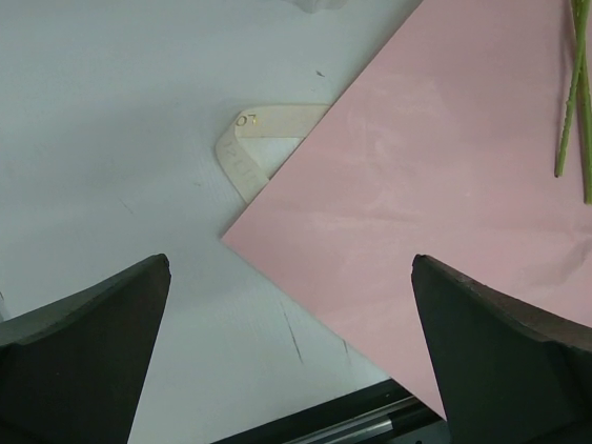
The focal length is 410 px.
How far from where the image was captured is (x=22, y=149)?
302mm

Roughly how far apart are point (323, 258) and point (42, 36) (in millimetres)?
268

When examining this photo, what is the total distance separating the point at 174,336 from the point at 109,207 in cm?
11.6

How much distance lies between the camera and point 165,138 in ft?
1.029

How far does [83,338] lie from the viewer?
0.294 feet

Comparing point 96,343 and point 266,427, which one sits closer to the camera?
point 96,343

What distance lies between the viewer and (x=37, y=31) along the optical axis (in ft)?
0.954

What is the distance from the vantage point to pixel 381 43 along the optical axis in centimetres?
32.4

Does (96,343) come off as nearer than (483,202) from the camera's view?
Yes

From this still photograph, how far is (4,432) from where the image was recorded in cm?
6.7

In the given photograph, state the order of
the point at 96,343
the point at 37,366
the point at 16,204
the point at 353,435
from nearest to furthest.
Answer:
1. the point at 37,366
2. the point at 96,343
3. the point at 16,204
4. the point at 353,435

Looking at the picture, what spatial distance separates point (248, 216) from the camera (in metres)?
0.330

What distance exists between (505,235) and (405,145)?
12.3 centimetres

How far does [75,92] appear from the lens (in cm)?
30.0

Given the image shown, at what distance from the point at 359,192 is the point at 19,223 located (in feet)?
0.871

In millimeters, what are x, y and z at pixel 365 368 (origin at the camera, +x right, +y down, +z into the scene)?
(62, 130, 367)

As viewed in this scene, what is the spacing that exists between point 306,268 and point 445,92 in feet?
0.604

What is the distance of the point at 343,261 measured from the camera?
1.140 ft

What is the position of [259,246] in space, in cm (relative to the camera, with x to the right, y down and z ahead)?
(-3.0, 2.0, 33.6)

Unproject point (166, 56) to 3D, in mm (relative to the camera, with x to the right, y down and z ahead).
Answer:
(-97, -124, 305)

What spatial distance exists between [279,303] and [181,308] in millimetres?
80

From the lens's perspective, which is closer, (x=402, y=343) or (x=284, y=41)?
(x=284, y=41)

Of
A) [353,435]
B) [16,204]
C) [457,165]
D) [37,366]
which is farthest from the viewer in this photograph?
[353,435]
